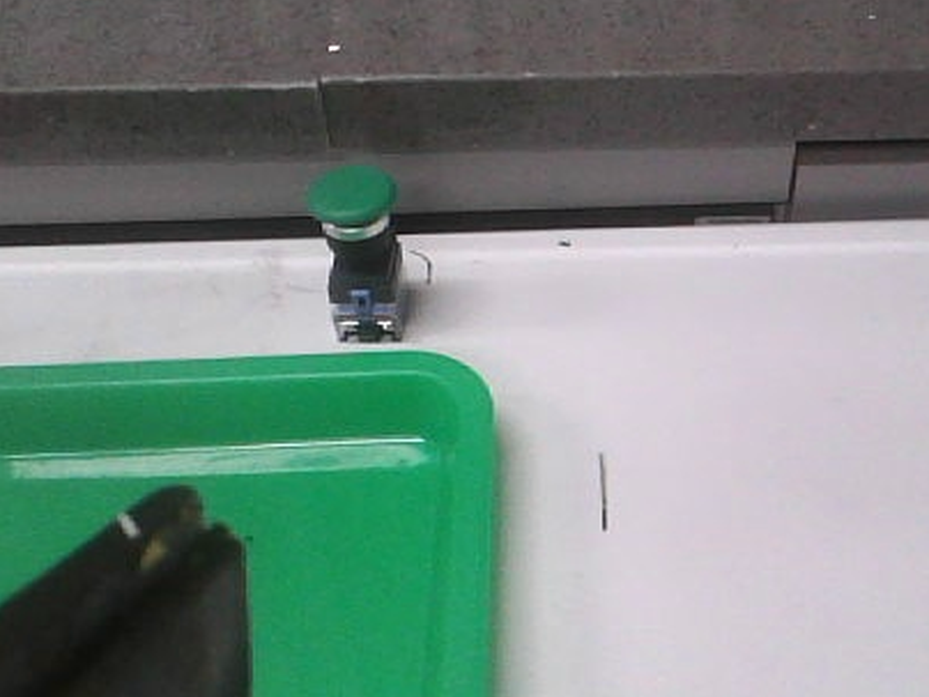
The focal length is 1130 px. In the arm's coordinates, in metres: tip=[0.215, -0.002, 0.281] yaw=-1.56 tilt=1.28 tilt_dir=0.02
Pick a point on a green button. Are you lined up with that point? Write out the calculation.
Green button: at (357, 194)
Where the gripper would land if it went straight down: below the image
Offset right in the image ~ -0.107 m
Offset up in the image ~ 0.324 m
Image right, in the arm's axes = (cos(yaw), sin(yaw)) = (cos(-1.56), sin(-1.56)) = (0.011, -1.000)
Image up, in the arm's axes = (-sin(yaw), cos(yaw)) = (1.000, 0.011)
Move = offset right * image right + offset up * image up = -0.107 * (0.011, -1.000) + 0.324 * (1.000, 0.011) = (0.323, 0.111) m
Target = tip + move = (0.215, -0.002) + (0.323, 0.111) = (0.538, 0.109) m
Length of the move = sqrt(0.323**2 + 0.111**2) = 0.342 m
Lined up (within 0.02 m)? 0.342 >= 0.02, so no
